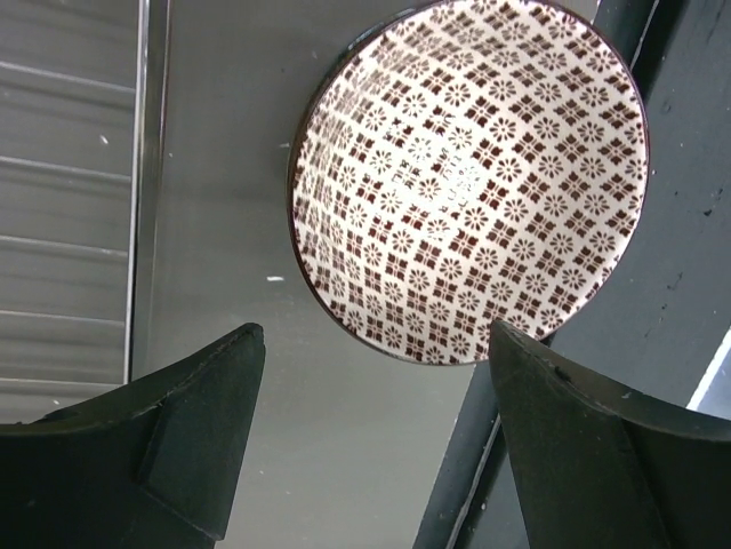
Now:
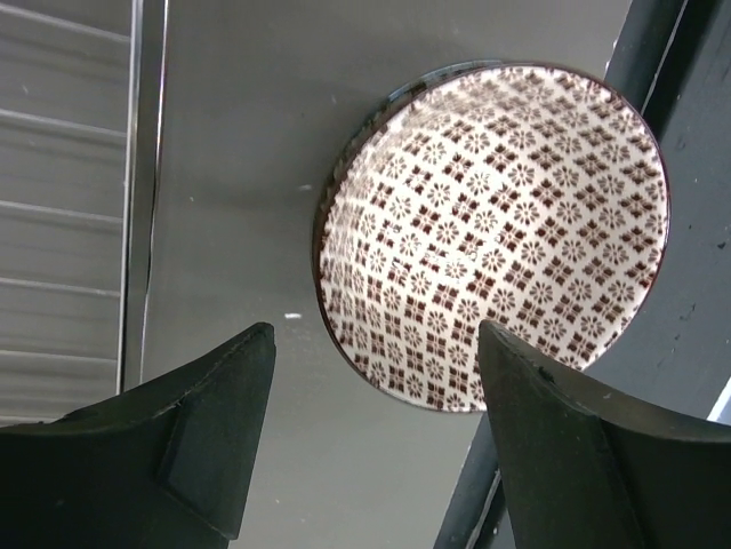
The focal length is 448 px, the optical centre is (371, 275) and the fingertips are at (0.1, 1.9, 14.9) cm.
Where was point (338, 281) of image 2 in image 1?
[314, 225]
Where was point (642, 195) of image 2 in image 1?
[621, 139]
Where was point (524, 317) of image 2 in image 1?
[507, 274]
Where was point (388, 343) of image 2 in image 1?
[367, 296]
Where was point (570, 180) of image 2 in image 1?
[551, 131]
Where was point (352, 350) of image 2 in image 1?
[328, 295]
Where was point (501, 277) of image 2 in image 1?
[484, 236]
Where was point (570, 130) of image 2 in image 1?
[549, 76]
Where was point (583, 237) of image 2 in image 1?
[564, 190]
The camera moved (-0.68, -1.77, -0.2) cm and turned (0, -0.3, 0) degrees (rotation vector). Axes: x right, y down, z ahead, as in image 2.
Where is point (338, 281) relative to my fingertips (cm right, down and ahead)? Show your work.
Match in image 1: (314, 225)
Lens distortion: small
With the camera's turn undone = (314, 225) rotated by (0, 0.3, 0) degrees = (316, 225)
Disparity in y = 225 - 281 = -56 px
Pixels from centre = 225 - 275 = -50 px
Depth = (focal length * move down - pixels from centre * move ahead) / disparity = (448 * (-1.77) - (-50) * (-0.2)) / (-56) = (-792.96 - 10) / (-56) = -802.96 / (-56) = 14.3 cm
Right of the camera = (x - centre x) * depth / focal length = (338 - 371) * 14.3 / 448 = -1.1 cm
Down from the camera = (y - centre y) * depth / focal length = (281 - 275) * 14.3 / 448 = 0.2 cm
From the fingertips = (right, down, depth) - fingertips = (-1.1, 0.2, 14.3) - (0.1, 1.9, 14.9) = (-1.2, -1.7, -0.6) cm
Would the fingertips close on that exact spot? maybe
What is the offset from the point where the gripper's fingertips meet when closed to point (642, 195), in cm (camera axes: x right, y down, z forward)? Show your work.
Match in image 1: (621, 139)
Lens distortion: small
With the camera's turn undone = (621, 139) rotated by (0, 0.3, 0) degrees = (624, 139)
Disparity in y = 139 - 195 = -56 px
Pixels from centre = 139 - 275 = -136 px
Depth = (focal length * move down - pixels from centre * move ahead) / disparity = (448 * (-1.77) - (-136) * (-0.2)) / (-56) = (-792.96 - 27.2) / (-56) = -820.16 / (-56) = 14.6 cm
Right of the camera: about 9.0 cm
Down from the camera: about -2.6 cm
From the fingertips = (right, down, depth) - fingertips = (9.0, -2.6, 14.6) - (0.1, 1.9, 14.9) = (8.9, -4.5, -0.3) cm
Would the fingertips close on that exact spot? no
